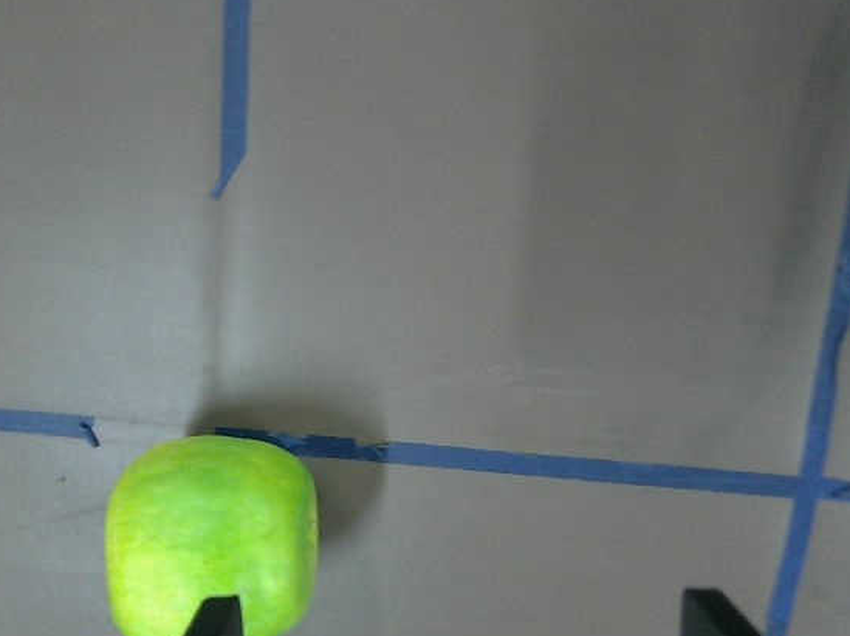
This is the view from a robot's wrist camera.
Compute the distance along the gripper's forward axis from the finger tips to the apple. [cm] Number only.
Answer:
7.9
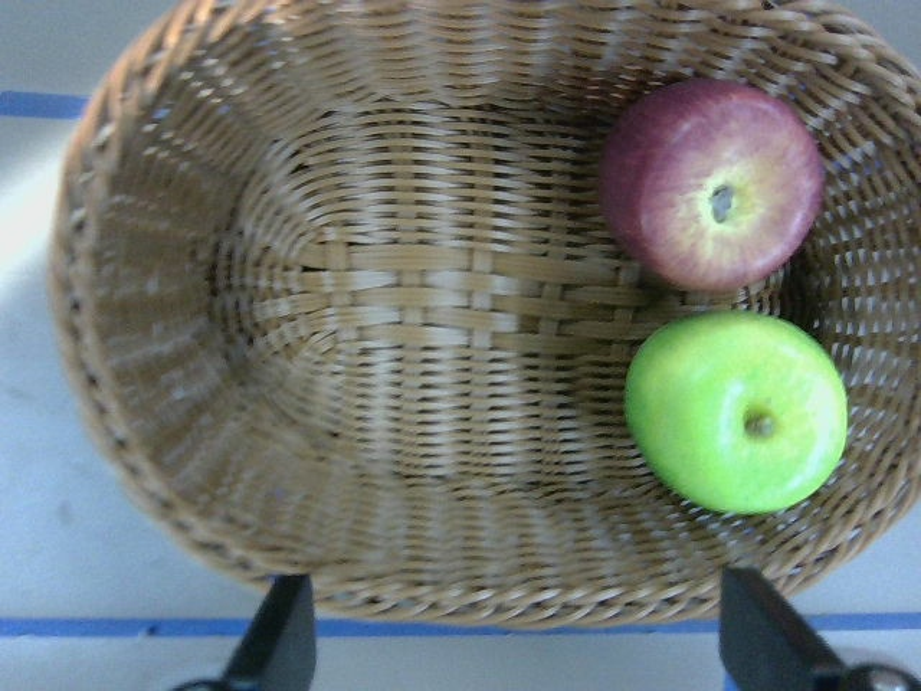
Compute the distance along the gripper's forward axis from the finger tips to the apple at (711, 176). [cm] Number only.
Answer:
7.7
